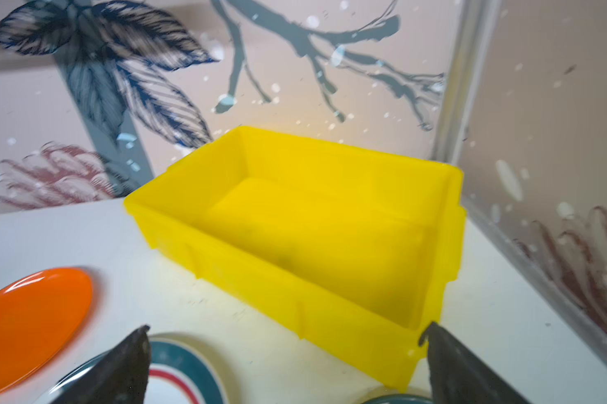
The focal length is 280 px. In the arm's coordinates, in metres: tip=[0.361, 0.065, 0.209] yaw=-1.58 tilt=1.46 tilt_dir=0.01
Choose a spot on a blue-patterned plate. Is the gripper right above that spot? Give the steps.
Blue-patterned plate: pixel (185, 403)
Spot straight below the gripper: below the picture
Gap right in the picture ≈ -0.119 m
Gap up in the picture ≈ 0.059 m
Picture right, in the arm's axes = (cos(yaw), sin(yaw)) = (cos(-1.58), sin(-1.58)) = (-0.009, -1.000)
Picture up, in the arm's axes = (-sin(yaw), cos(yaw)) = (1.000, -0.009)
Move = gap right × picture right + gap up × picture up = -0.119 × (-0.009, -1.000) + 0.059 × (1.000, -0.009) = (0.060, 0.118) m
Goal = tip + move = (0.361, 0.065) + (0.060, 0.118) = (0.421, 0.183) m
Length of the move = √(0.060² + 0.118²) = 0.132 m
Lined up (within 0.02 m)? 0.132 ≥ 0.02, so no
